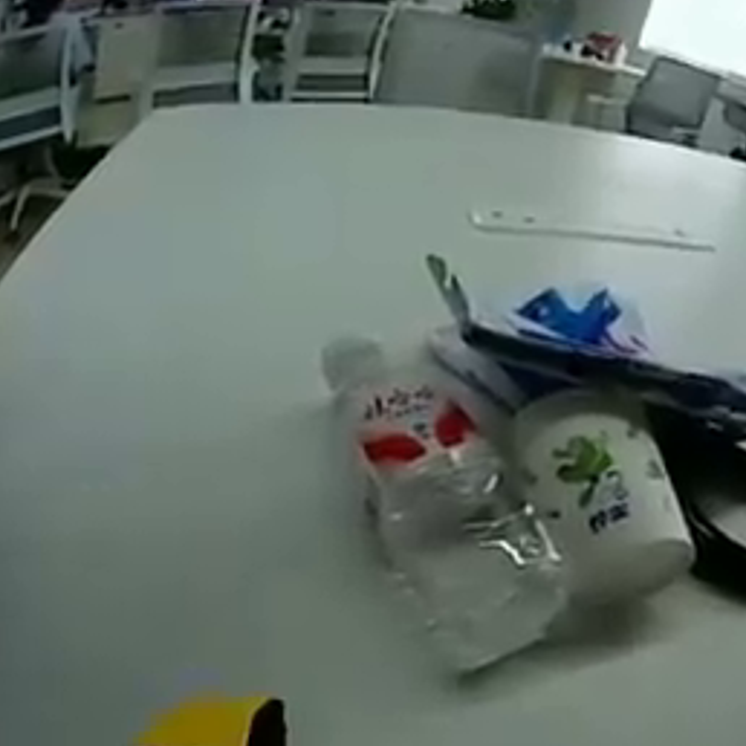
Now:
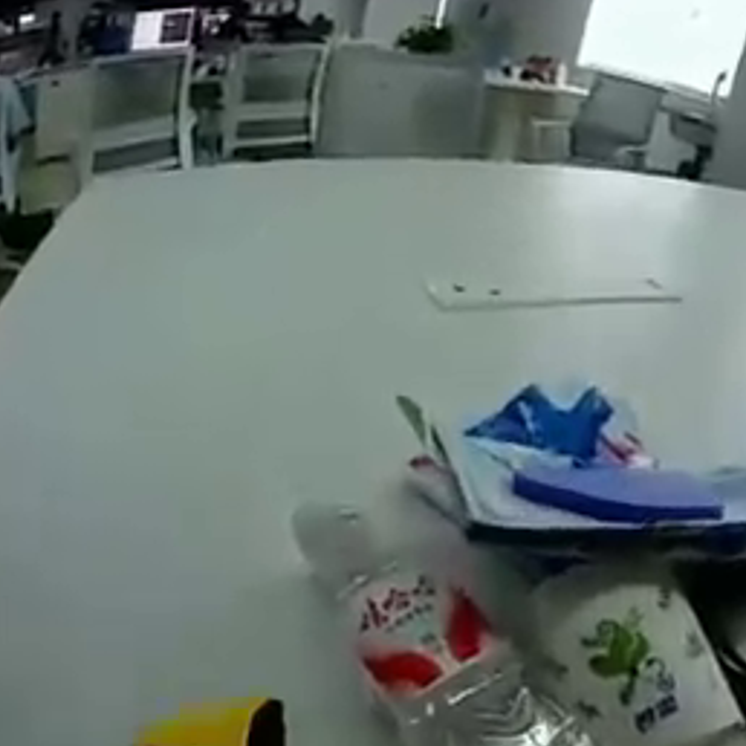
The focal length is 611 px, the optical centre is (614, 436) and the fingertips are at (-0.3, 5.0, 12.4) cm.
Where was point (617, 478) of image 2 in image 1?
[612, 352]
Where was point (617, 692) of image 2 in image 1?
[577, 496]
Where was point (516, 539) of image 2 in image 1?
[503, 348]
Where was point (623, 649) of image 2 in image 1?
[588, 461]
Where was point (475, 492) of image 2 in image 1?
[479, 313]
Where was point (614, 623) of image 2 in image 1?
[584, 439]
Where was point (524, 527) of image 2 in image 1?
[516, 336]
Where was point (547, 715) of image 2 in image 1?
[518, 521]
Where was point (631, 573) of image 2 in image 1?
[606, 405]
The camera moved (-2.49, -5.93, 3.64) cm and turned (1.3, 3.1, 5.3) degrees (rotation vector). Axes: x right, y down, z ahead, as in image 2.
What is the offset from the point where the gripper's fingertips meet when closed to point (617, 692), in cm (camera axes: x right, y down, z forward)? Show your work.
In image 1: (577, 496)
Lens distortion: too large to triangulate
Estimated depth ≈ 20.3 cm
Right of the camera ≈ 0.1 cm
Down from the camera ≈ 9.1 cm
From the fingertips = (right, down, depth) - fingertips = (0.1, 9.1, 20.3) - (-0.3, 5.0, 12.4) = (0.4, 4.1, 7.9) cm
Between the fingers? no
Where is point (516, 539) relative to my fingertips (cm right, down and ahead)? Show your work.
In image 1: (503, 348)
Lens distortion: small
With the camera's turn undone = (503, 348) rotated by (-1.3, -3.1, -5.3) degrees = (462, 373)
Parallax in y = 373 - 539 = -166 px
Pixels from centre = 373 - 436 = -63 px
Depth = (focal length * move down - pixels from centre * move ahead) / parallax = (611 * (-5.93) - (-63) * 3.64) / (-166) = (-3623.23 - (-229.32)) / (-166) = -3393.91 / (-166) = 20.4 cm
Right of the camera = (x - centre x) * depth / focal length = (516 - 614) * 20.4 / 611 = -3.3 cm
Down from the camera = (y - centre y) * depth / focal length = (539 - 436) * 20.4 / 611 = 3.4 cm
From the fingertips = (right, down, depth) - fingertips = (-3.3, 3.4, 20.4) - (-0.3, 5.0, 12.4) = (-3.0, -1.6, 8.0) cm
Between the fingers? no
